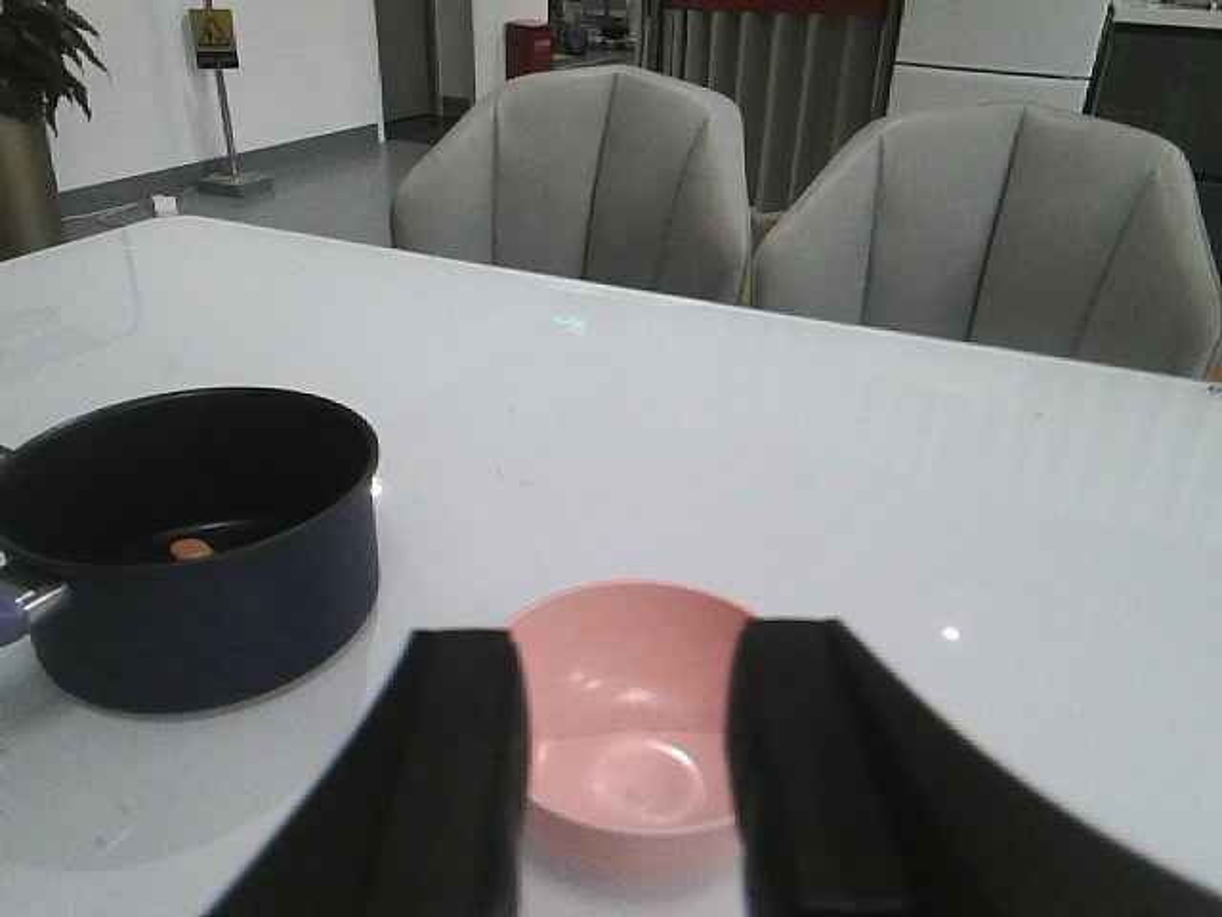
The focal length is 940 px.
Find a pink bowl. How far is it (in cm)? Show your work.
Location: (625, 658)
Edge pixels: (617, 875), (631, 581)
Apparent size = sqrt((631 - 617)**2 + (875 - 581)**2) = 294 px
Real size ~ 12.1 cm
Depth = focal length * real size / apparent size = 940 * 12.1 / 294 = 38.7 cm
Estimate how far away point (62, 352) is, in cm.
77.3
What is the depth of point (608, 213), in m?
1.247
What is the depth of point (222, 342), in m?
0.800
